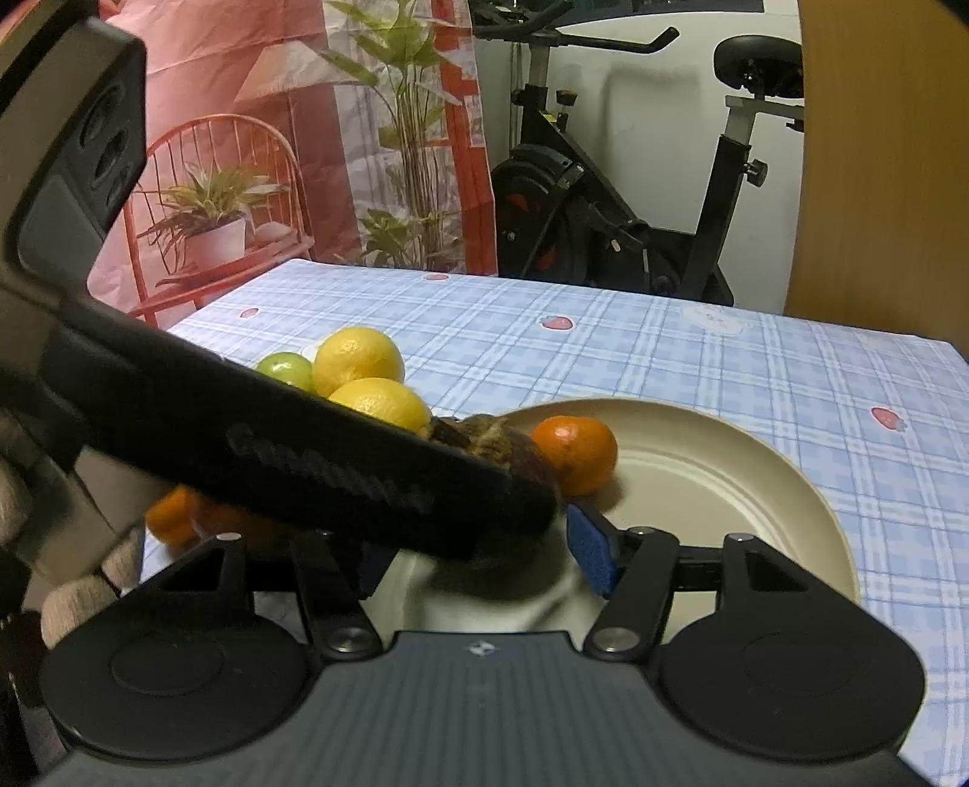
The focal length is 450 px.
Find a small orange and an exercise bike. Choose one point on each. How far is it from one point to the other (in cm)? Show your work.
Small orange: at (576, 447), depth ≈ 18.6 cm
Exercise bike: at (563, 222), depth ≈ 114.1 cm
Gap in the image plane ≈ 52.5 cm
Depth gap = 114.1 − 18.6 = 95.5 cm
Straight-line distance = √(gap in the image plane² + depth gap²) = √(52.5² + 95.5²) = 109.0 cm
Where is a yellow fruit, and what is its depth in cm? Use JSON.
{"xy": [355, 353], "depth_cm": 24.8}
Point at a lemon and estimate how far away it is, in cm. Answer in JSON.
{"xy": [378, 397], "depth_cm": 20.8}
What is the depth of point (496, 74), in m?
1.300
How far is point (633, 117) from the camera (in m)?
1.102
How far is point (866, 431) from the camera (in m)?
0.210
